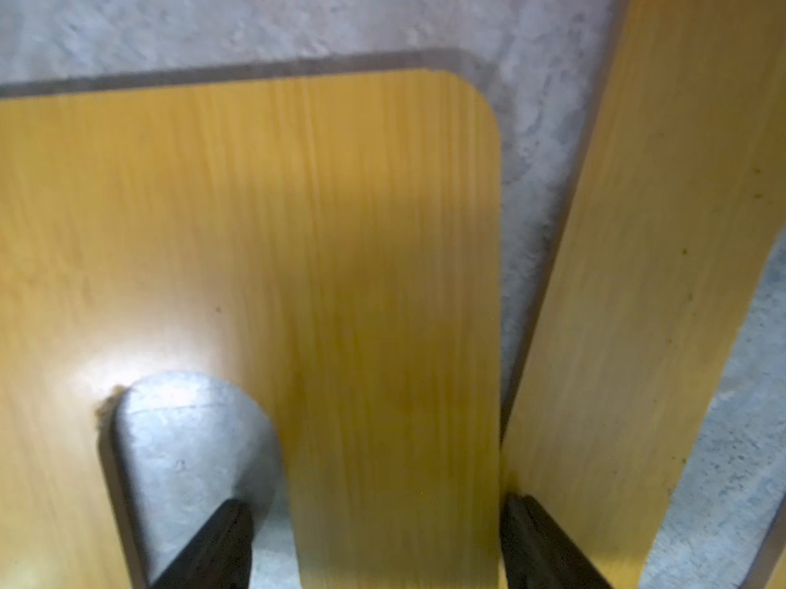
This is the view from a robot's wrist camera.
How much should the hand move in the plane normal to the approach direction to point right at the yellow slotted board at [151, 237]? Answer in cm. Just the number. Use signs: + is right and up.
(-4, 6)
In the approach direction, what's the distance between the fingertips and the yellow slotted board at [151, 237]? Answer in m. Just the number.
0.01
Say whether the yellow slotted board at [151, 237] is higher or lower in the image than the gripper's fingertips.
higher
